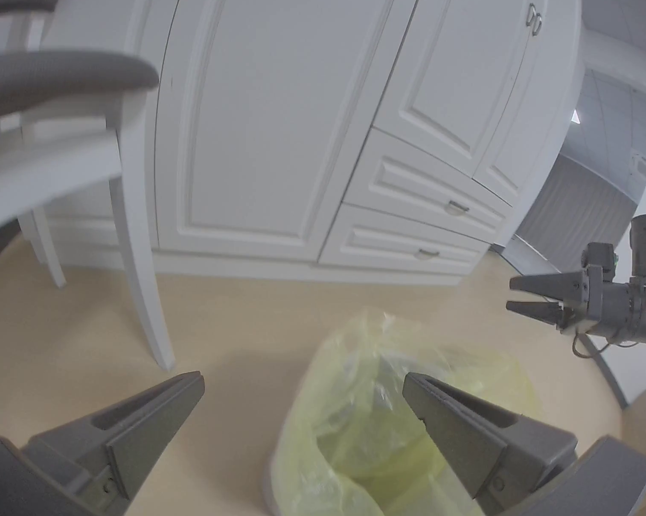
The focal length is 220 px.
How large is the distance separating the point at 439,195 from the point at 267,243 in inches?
19.38

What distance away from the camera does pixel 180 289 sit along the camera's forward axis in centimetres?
46.8

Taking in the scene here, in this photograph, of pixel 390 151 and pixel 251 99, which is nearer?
pixel 251 99

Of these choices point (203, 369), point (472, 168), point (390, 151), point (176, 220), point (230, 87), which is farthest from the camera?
point (472, 168)

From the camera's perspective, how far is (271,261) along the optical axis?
1.871 feet

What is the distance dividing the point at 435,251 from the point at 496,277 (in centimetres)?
112.7

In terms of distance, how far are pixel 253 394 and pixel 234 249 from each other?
32.3 centimetres

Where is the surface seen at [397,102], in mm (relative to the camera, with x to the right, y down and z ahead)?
(161, -323, 400)

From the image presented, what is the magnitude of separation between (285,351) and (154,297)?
295mm

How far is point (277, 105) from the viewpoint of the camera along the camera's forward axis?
346 mm

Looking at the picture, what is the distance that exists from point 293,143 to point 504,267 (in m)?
2.256

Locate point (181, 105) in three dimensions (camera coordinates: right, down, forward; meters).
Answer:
(-0.233, -0.263, 0.287)

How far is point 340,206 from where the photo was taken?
1.702 feet

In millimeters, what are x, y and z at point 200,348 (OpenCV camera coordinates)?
(-239, 178, 374)

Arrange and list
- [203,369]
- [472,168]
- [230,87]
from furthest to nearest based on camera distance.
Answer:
[472,168] > [203,369] > [230,87]

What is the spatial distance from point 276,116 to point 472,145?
1.736 feet

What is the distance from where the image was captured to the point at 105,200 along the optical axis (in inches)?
12.54

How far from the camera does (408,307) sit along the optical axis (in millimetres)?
733

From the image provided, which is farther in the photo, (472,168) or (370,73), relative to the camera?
(472,168)

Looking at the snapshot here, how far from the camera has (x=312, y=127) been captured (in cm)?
38.9

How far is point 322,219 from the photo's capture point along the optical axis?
52.8 centimetres

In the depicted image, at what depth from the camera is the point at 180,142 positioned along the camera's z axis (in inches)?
12.74

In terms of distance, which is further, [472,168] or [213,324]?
[472,168]
